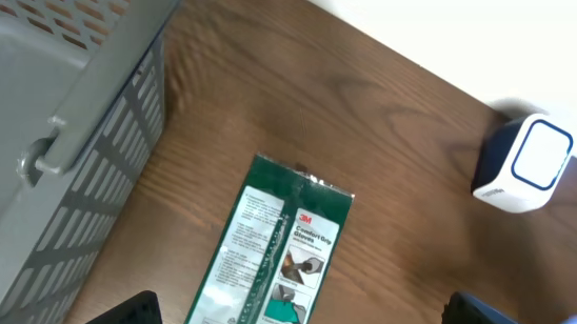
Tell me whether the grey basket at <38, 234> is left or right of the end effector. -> left
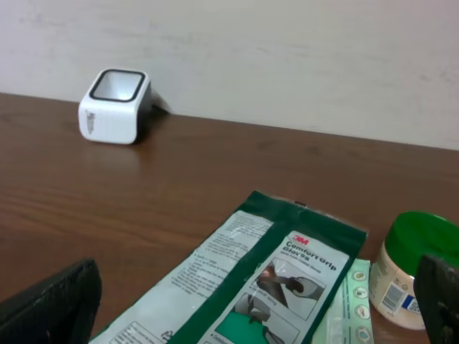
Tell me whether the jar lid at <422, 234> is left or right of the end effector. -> right
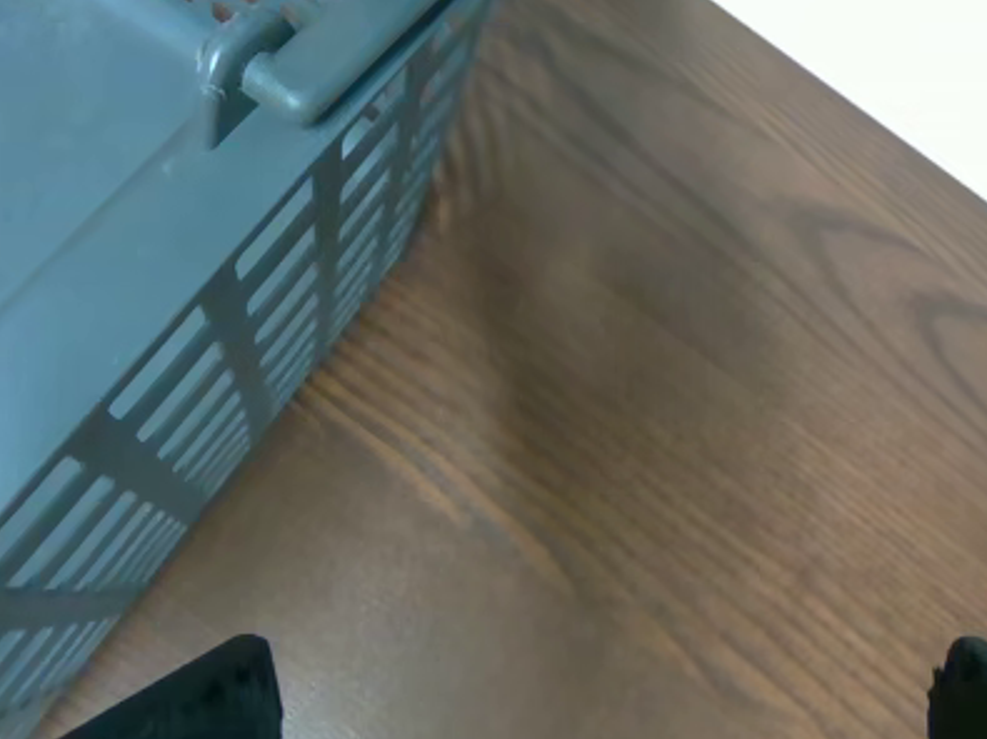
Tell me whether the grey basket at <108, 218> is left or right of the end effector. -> left
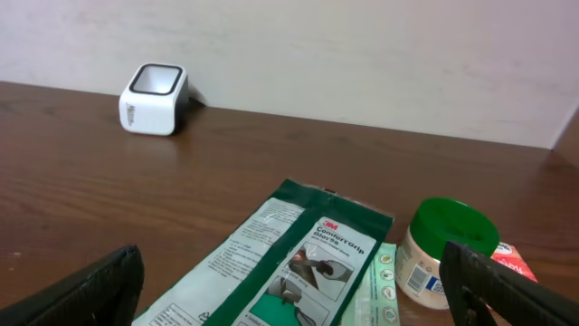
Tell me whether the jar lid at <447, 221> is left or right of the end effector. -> right
